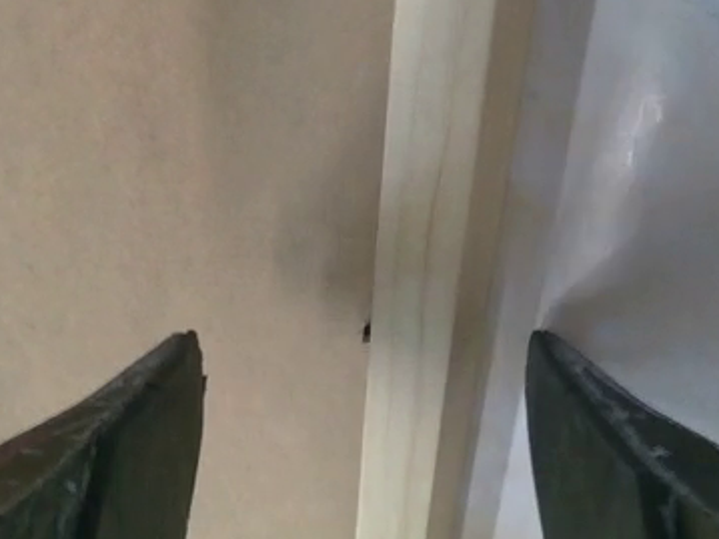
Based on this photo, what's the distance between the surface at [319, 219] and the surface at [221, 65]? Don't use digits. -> three centimetres
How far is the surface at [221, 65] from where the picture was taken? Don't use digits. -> fifteen centimetres
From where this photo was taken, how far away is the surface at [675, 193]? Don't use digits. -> twelve centimetres
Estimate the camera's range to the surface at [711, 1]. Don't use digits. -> eleven centimetres
